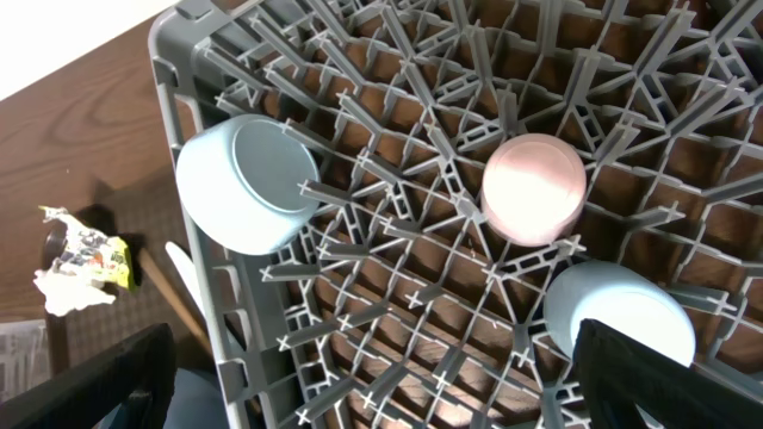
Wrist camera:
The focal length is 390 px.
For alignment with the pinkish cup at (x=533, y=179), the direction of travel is right.
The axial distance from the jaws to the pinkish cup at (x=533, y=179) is 140 mm.
